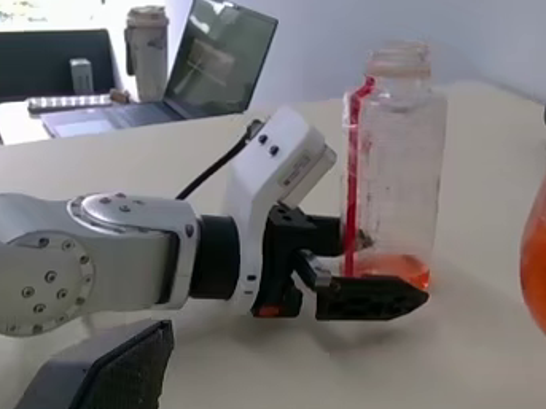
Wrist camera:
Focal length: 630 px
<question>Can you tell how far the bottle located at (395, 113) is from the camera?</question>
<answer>Around 333 mm.</answer>
